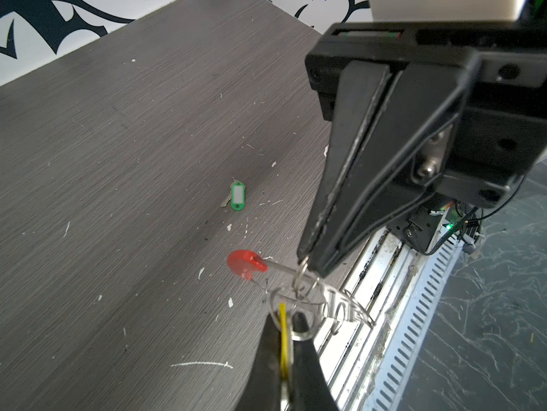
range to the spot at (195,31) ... 56.1 centimetres.
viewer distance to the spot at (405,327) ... 33.3 centimetres.
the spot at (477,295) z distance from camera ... 35.1 centimetres.
